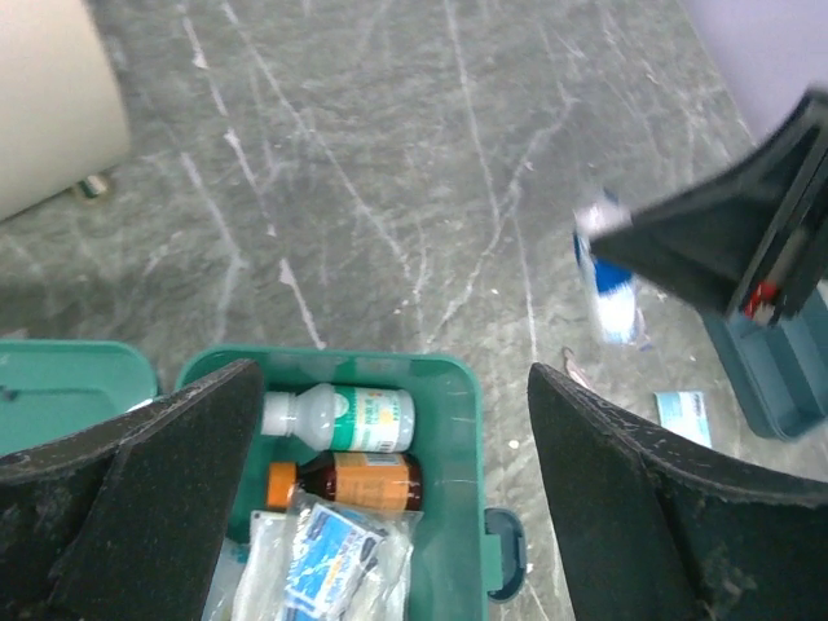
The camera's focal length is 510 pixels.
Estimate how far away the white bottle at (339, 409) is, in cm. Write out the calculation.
Physical span ≈ 4.3 cm
Edge pixels: (336, 451), (341, 385)
Span in the image = √((341 - 336)² + (451 - 385)²) = 66 px
Distance from the camera = focal length × physical span / span in the image = 510 × 4.3 / 66 = 33.2 cm
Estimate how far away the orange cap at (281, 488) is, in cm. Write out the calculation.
Physical span ≈ 2.8 cm
Edge pixels: (279, 509), (284, 463)
Span in the image = √((284 - 279)² + (509 - 463)²) = 46 px
Distance from the camera = focal length × physical span / span in the image = 510 × 2.8 / 46 = 31.0 cm
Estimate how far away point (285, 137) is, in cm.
41.9
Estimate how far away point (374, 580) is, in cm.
30.7
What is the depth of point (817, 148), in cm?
20.0
